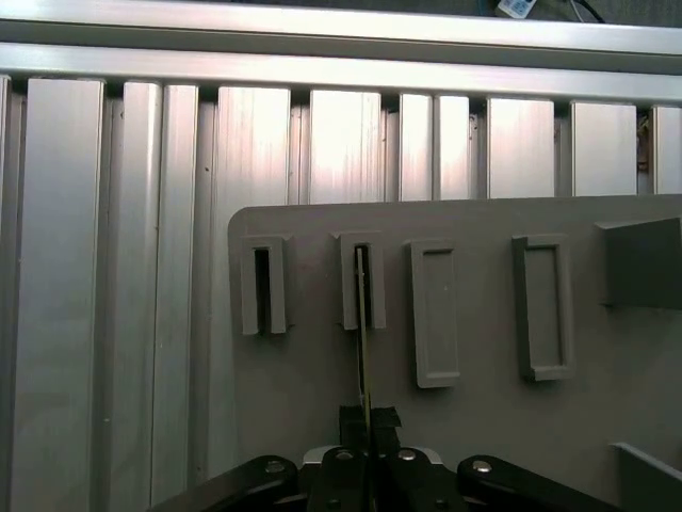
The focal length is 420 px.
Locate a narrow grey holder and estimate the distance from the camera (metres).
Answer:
(347, 289), 0.163 metres

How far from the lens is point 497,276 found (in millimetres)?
178

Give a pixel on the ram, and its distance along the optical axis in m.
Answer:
(362, 351), 0.160 m

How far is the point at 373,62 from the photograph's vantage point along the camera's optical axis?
0.614ft

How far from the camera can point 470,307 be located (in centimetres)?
17.7

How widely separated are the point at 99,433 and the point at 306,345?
0.309 feet

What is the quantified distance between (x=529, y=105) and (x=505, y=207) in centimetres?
5.1

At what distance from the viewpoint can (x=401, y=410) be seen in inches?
6.88

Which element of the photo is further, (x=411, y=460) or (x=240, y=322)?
(x=240, y=322)

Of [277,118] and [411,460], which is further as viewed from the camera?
[277,118]

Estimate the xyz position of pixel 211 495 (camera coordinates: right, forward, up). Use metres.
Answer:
(-0.029, 0.094, -0.052)

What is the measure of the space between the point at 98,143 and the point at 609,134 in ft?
0.746

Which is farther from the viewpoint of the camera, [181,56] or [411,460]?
[181,56]

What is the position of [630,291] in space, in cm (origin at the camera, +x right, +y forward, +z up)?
(11.9, 17.1, -1.2)

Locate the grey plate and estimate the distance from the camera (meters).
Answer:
(298, 416), 0.173 meters

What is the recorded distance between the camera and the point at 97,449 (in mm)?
174

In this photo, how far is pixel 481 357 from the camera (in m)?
0.177

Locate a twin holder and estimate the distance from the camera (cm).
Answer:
(263, 287), 16.6 cm

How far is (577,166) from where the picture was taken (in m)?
0.191

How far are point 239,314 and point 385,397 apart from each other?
69 mm

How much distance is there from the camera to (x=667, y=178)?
19.3cm

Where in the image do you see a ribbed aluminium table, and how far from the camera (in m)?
(107, 268), 0.178 m
